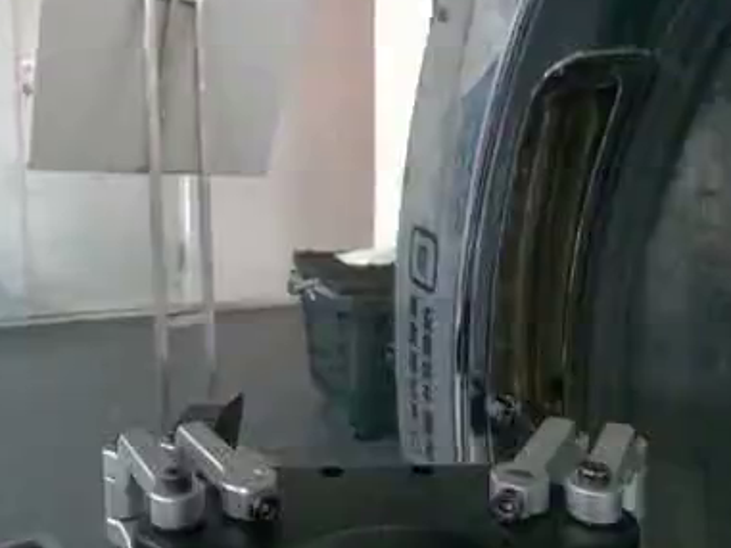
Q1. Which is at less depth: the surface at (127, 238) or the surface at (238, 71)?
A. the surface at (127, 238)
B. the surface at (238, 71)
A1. B.

